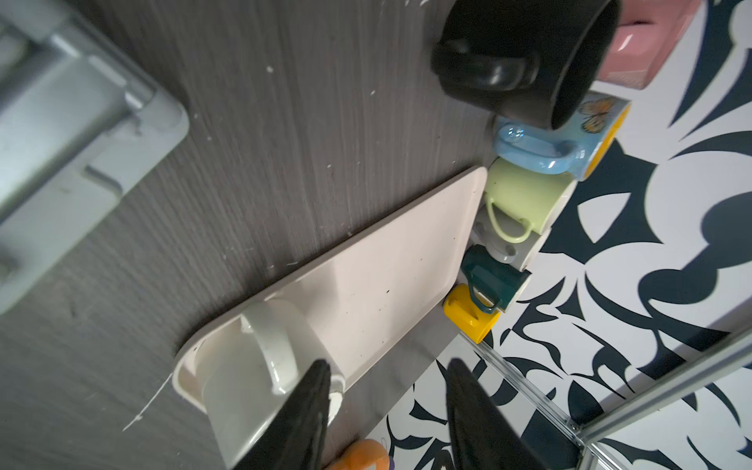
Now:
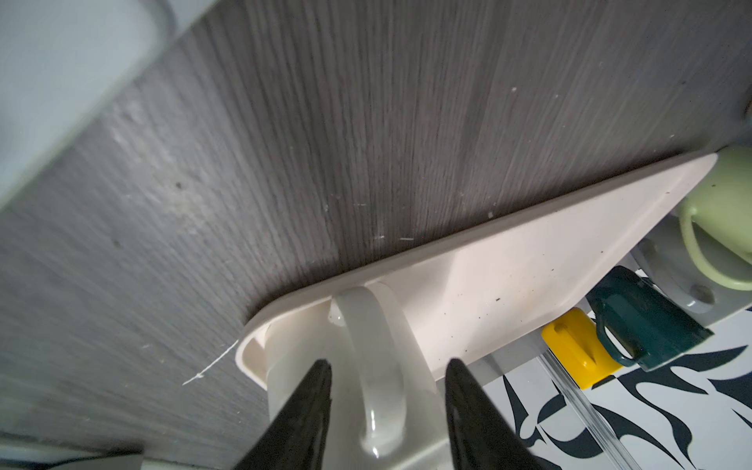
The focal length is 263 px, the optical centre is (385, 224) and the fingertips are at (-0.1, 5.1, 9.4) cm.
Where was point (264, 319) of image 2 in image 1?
[190, 346]
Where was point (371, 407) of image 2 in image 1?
[270, 360]
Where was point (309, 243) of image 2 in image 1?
[217, 282]
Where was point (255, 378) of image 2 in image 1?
[193, 400]
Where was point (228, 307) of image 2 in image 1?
[160, 346]
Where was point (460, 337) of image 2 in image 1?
[371, 330]
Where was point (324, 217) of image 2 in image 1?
[224, 263]
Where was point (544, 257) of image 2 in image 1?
[408, 252]
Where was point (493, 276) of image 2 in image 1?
[376, 274]
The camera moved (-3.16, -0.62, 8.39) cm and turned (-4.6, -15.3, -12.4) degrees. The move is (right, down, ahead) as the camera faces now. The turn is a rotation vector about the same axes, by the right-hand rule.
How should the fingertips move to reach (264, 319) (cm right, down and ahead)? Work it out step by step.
Match in image 1: (190, 346)
Lens distortion: small, but non-square pixels can throw off triangulation
Depth by eye ≈ 12.1 cm
Right of the camera ≈ -5.6 cm
Down from the camera ≈ 4.1 cm
From the fingertips = (right, down, depth) - fingertips = (-5.6, 4.1, 12.1) - (-0.1, 5.1, 9.4) = (-5.5, -1.0, 2.7) cm
Would closing now pinch that exact spot? no
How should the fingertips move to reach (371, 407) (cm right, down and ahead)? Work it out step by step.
Match in image 1: (270, 360)
Lens distortion: small
Without the rotation = (270, 360) rotated by (4.6, 15.3, 12.4) degrees = (328, 307)
Parallax in y = 307 - 407 = -100 px
Pixels from centre = 307 - 224 = 83 px
Depth = (focal length · move down - pixels from centre · move ahead) / parallax = (263 · (-0.62) - 83 · 8.39) / (-100) = (-163.06 - 696.37) / (-100) = -859.43 / (-100) = 8.6 cm
Right of the camera ≈ -0.5 cm
Down from the camera ≈ 5.6 cm
From the fingertips = (right, down, depth) - fingertips = (-0.5, 5.6, 8.6) - (-0.1, 5.1, 9.4) = (-0.4, 0.5, -0.8) cm
Would closing now pinch that exact spot? yes
